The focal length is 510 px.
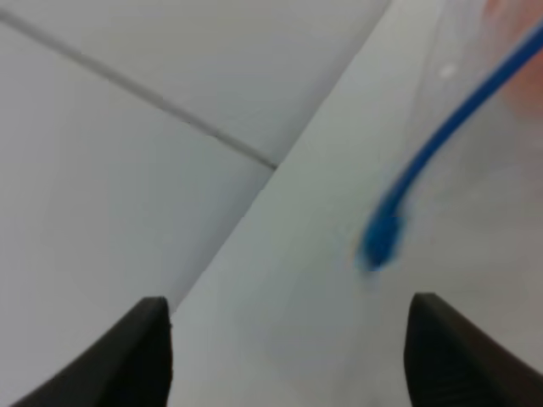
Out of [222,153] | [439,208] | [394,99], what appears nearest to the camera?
[439,208]

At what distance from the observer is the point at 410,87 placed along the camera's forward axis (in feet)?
1.10

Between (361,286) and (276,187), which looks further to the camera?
(276,187)

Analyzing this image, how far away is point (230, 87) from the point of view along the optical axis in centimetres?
43.0

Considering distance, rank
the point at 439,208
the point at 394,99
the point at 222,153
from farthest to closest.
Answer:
the point at 222,153
the point at 394,99
the point at 439,208

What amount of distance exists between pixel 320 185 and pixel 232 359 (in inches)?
5.28

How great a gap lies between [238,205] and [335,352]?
240 millimetres

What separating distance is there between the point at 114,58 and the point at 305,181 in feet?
0.55

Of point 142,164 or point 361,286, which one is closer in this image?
point 361,286

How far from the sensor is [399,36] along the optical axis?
377 millimetres

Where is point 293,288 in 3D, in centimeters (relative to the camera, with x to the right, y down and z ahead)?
(1.5, 5.6, 32.8)

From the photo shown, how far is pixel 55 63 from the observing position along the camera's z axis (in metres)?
0.38

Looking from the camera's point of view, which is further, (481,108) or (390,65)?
(390,65)

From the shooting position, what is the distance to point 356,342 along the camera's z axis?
260 mm

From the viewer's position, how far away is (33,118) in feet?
1.32

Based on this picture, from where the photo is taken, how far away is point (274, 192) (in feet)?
1.38

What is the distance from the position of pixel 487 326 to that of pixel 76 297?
386 mm

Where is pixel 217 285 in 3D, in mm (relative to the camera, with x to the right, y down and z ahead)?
(-44, 70, 427)

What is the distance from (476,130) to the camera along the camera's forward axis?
0.885 ft

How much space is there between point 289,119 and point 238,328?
0.19 metres

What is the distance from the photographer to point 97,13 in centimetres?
36.2

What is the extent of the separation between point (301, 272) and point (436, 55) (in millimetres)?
162

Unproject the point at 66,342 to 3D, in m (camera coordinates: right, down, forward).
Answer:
(-0.198, 0.137, 0.505)
